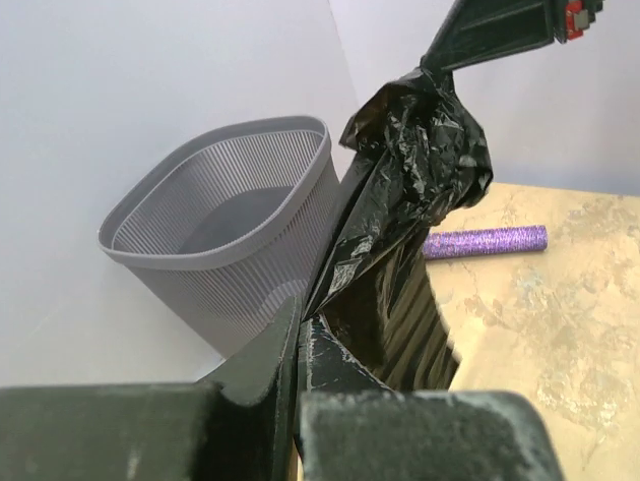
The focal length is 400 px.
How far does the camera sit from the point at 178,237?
0.544 meters

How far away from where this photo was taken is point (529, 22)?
23.6 cm

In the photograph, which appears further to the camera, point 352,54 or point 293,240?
point 352,54

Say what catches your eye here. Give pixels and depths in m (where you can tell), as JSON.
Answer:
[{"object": "bin", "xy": [232, 239]}, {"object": "crinkled bag", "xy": [405, 197], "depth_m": 0.167}]

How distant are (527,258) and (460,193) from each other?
48.2 cm

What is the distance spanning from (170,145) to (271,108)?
7.68 inches

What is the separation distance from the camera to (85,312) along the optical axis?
0.486 metres

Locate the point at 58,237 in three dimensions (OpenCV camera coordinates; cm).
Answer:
(-29.9, -0.4, 45.1)

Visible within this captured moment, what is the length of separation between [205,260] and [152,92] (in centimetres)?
29.0

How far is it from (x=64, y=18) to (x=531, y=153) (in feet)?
2.296

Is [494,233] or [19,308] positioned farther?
[494,233]

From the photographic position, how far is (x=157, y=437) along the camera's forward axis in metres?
0.031

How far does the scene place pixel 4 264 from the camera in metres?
0.417

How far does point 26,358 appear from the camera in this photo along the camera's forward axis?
1.462 feet

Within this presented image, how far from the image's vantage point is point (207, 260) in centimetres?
34.2

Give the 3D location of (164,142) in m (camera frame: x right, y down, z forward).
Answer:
(-0.209, -0.131, 0.531)

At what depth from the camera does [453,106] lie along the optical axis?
18.5 centimetres

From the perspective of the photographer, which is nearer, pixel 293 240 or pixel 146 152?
pixel 293 240
